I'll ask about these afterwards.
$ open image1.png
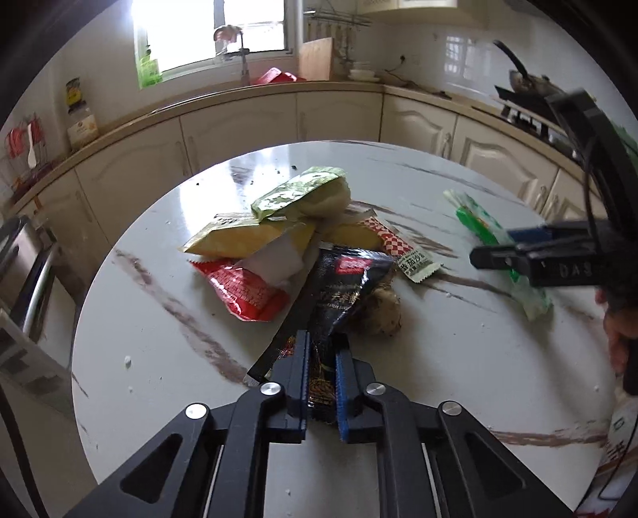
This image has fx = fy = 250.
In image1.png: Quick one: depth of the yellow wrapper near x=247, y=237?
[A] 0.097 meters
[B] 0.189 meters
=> [B]
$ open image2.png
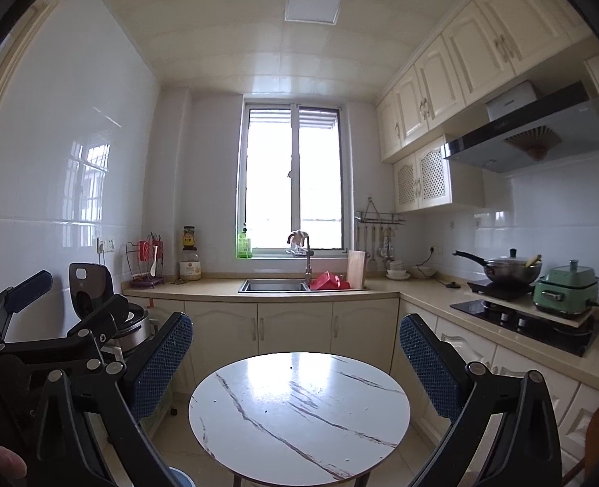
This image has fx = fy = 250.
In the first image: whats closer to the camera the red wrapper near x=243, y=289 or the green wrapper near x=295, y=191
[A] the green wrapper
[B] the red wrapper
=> [B]
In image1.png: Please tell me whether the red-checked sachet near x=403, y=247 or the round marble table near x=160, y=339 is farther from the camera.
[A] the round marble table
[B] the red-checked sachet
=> [B]
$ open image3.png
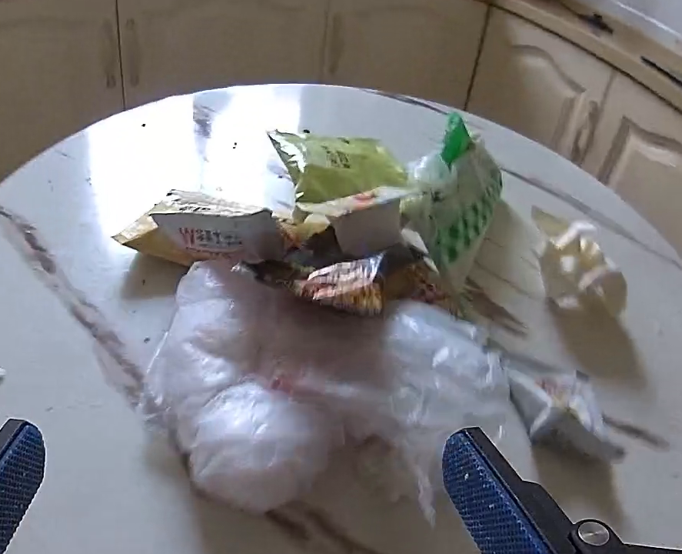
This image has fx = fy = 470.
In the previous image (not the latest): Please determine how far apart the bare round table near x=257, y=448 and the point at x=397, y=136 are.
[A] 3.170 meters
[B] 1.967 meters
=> [B]
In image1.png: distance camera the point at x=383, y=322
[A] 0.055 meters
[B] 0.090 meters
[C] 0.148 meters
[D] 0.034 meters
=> [C]
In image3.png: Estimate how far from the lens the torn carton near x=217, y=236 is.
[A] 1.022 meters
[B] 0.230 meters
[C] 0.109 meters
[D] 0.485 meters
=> [B]
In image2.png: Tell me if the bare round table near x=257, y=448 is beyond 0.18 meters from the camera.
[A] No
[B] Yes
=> [B]
